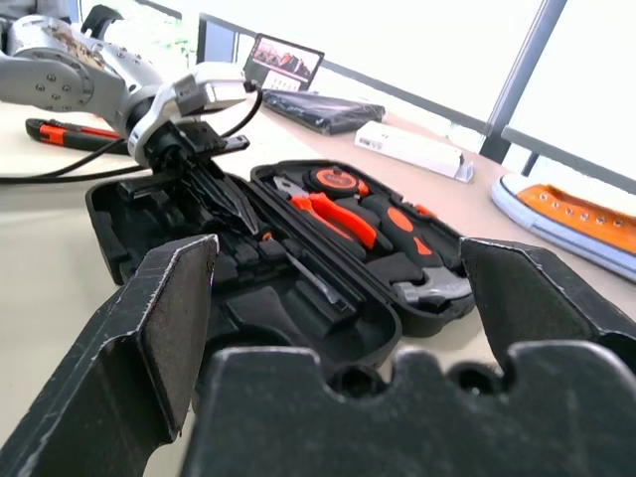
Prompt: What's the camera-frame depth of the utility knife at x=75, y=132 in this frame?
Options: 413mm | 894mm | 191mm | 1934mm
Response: 413mm

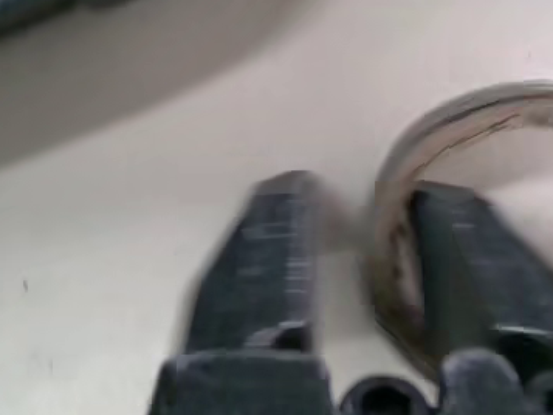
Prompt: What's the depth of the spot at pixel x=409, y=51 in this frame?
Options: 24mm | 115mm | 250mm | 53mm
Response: 115mm

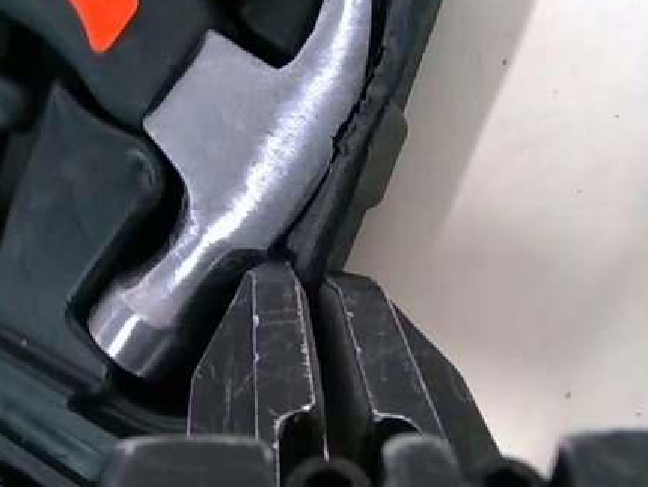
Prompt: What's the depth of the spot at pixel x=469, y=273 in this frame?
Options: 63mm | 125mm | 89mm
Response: 125mm

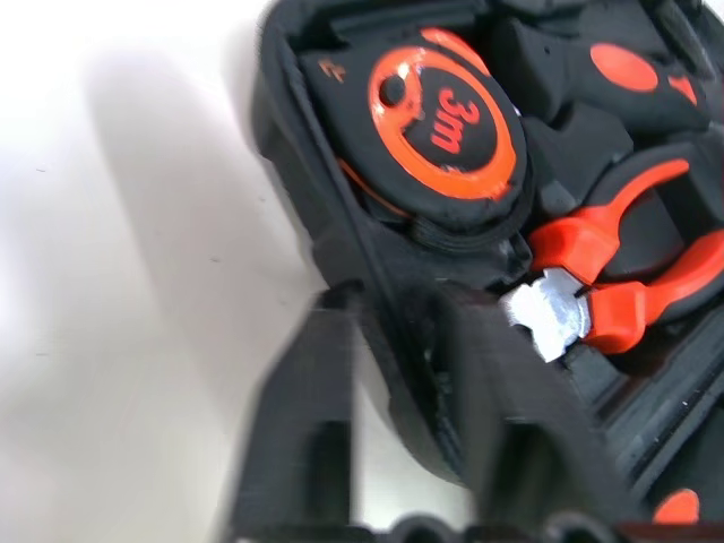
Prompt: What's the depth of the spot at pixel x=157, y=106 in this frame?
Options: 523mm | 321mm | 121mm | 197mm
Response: 121mm

